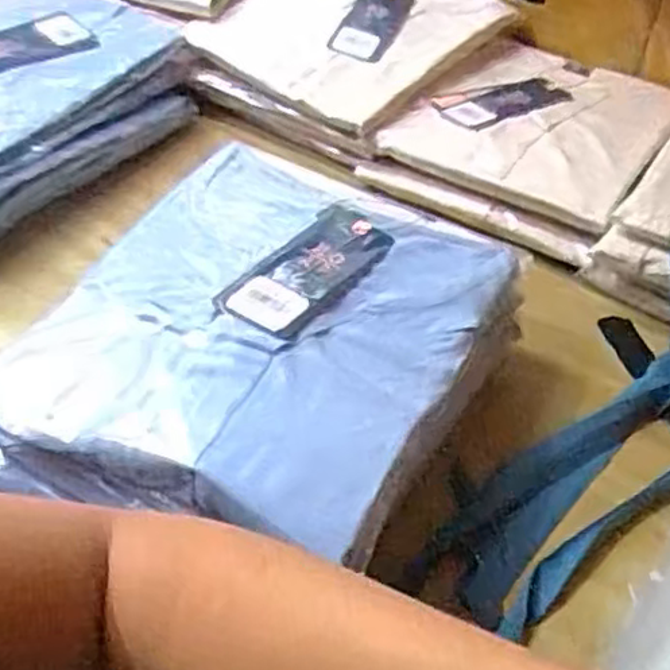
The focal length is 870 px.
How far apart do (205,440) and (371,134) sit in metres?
0.368

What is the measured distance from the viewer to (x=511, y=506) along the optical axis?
503 mm

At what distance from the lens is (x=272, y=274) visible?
47.4 cm

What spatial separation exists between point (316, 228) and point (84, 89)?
0.273 meters

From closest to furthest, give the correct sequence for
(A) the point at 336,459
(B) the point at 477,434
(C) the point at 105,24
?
1. (A) the point at 336,459
2. (B) the point at 477,434
3. (C) the point at 105,24

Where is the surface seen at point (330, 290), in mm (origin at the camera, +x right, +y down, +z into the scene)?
(-2, -25, 477)

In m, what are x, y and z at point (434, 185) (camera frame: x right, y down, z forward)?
(0.077, -0.117, 0.665)

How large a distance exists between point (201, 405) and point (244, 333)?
0.048 metres

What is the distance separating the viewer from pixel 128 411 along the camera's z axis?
0.409 m

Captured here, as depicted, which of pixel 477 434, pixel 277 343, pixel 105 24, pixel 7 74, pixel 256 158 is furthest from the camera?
pixel 105 24

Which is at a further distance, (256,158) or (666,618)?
(256,158)

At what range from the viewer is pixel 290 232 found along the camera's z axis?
0.509 meters

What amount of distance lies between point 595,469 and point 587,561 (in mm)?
66

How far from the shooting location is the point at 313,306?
0.463 m

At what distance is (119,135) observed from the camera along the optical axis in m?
0.694

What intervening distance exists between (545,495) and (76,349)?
0.908ft

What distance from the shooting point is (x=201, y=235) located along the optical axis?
0.508 meters

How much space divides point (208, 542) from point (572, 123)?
51.9 cm

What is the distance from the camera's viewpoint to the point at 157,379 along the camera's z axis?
421 millimetres

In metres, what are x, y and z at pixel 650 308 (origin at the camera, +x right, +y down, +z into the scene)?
(0.223, -0.020, 0.606)

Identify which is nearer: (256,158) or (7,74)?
(256,158)

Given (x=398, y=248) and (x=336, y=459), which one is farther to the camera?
(x=398, y=248)

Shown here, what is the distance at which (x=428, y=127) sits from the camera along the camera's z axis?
68.6 cm
